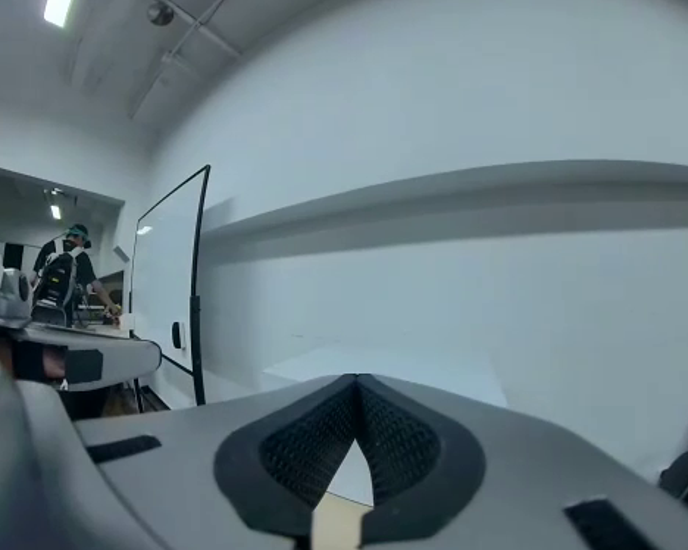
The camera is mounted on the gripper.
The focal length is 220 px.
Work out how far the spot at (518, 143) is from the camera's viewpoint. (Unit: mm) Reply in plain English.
About 419 millimeters.
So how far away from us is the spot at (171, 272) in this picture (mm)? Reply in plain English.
About 937 millimeters.
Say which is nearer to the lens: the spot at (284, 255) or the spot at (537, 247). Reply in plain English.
It looks like the spot at (537, 247) is nearer.
